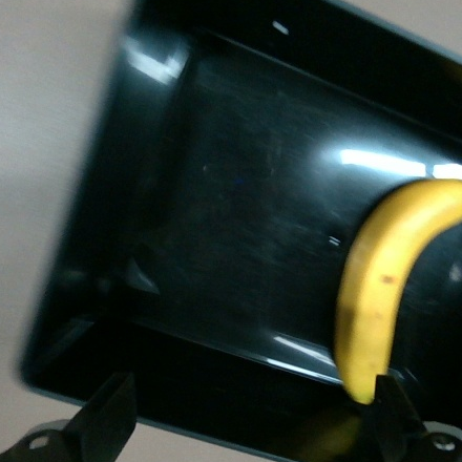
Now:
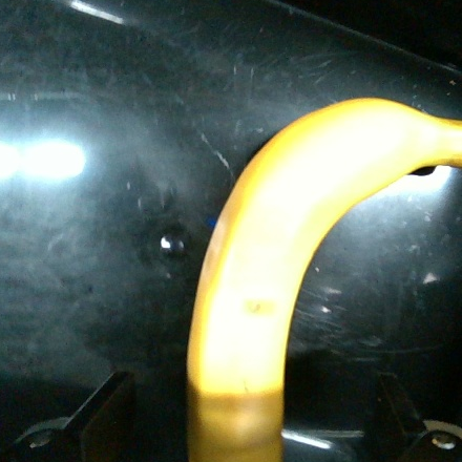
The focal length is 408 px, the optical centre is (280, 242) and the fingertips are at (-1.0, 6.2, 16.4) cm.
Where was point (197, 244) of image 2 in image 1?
[346, 242]
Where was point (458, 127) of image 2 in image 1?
out of view
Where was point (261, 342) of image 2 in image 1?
[387, 296]
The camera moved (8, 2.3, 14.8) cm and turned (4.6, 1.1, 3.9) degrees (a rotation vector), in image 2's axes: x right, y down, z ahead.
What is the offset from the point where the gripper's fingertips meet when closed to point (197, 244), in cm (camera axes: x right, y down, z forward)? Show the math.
Same point in image 1: (346, 242)
Lens distortion: small
With the camera's turn undone = (346, 242) rotated by (-4.6, -1.1, -3.9) degrees = (339, 271)
Parallax in x = 339 - 197 = 142 px
Pixels from centre = 339 - 280 = 59 px
Depth = (focal length · move right - pixels from centre · move ahead) / parallax = (408 · 8 - 59 · 14.8) / 142 = (3264 - 873.2) / 142 = 2390.8 / 142 = 16.8 cm
Right of the camera = (x - centre x) · depth / focal length = (197 - 280) · 16.8 / 408 = -3.4 cm
Down from the camera = (y - centre y) · depth / focal length = (244 - 242) · 16.8 / 408 = 0.1 cm
From the fingertips = (right, down, depth) - fingertips = (-3.4, 0.1, 16.8) - (-1.0, 6.2, 16.4) = (-2.4, -6.1, 0.4) cm
Between the fingers? no
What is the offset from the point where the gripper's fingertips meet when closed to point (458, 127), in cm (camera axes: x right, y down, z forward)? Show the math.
Same point in image 1: out of view, so can't triangulate
Estimated depth ≈ 15.3 cm
Right of the camera = (x - centre x) · depth / focal length = (458 - 280) · 15.3 / 408 = 6.7 cm
Down from the camera = (y - centre y) · depth / focal length = (127 - 242) · 15.3 / 408 = -4.3 cm
From the fingertips = (right, down, depth) - fingertips = (6.7, -4.3, 15.3) - (-1.0, 6.2, 16.4) = (7.7, -10.5, -1.1) cm
Between the fingers? no
